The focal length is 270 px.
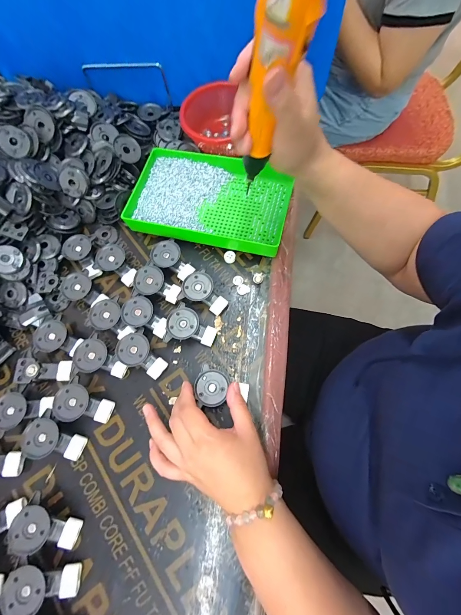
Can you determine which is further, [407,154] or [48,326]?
[407,154]

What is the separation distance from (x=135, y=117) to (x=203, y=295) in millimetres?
351

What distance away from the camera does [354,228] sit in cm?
35.5

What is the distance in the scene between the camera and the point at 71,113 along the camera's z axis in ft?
1.350

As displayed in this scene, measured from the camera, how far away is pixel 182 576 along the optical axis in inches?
11.13

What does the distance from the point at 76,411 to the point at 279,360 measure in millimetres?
264

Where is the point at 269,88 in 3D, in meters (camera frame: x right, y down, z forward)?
(0.031, -0.176, 0.218)

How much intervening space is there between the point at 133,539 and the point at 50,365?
237 millimetres

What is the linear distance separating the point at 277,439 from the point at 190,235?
304 mm

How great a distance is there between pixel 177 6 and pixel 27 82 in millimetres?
260

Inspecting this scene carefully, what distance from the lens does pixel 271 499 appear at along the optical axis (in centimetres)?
26.3

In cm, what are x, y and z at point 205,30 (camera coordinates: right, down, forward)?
(-4.1, -44.8, 44.1)

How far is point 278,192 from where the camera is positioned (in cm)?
43.5

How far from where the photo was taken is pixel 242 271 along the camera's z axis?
0.411m

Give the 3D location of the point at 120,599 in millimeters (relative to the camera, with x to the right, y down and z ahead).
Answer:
(-117, 311, 277)

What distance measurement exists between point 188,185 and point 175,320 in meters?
0.230

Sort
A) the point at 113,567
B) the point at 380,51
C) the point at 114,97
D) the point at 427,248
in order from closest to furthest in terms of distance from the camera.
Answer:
the point at 113,567 < the point at 427,248 < the point at 114,97 < the point at 380,51

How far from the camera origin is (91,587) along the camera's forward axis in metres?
0.282

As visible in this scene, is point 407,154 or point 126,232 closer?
point 126,232

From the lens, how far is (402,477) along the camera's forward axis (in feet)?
0.727

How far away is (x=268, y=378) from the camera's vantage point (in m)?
0.346

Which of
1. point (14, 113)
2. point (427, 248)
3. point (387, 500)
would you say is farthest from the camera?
point (14, 113)

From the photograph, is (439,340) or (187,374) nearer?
(439,340)
